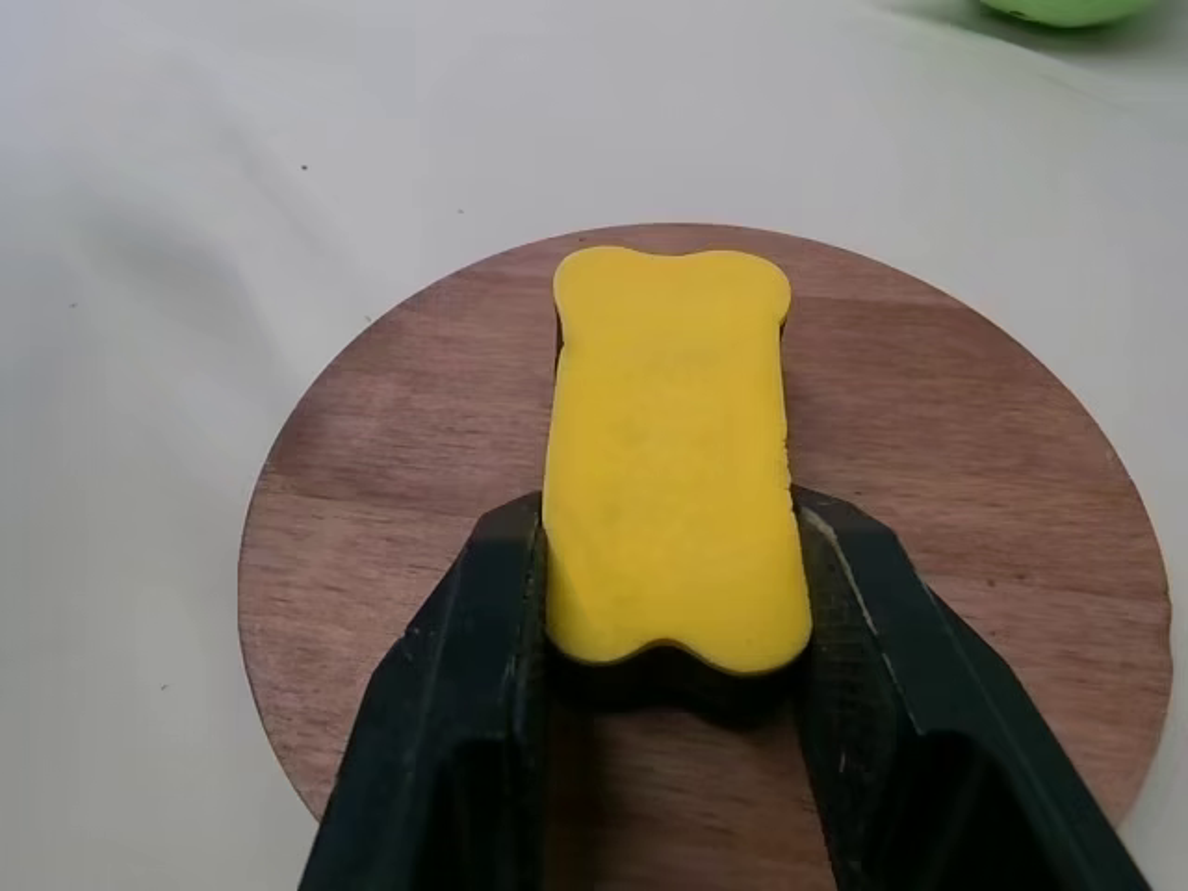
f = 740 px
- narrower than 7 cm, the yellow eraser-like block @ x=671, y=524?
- Yep
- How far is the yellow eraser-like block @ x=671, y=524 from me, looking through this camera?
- 8.5 cm
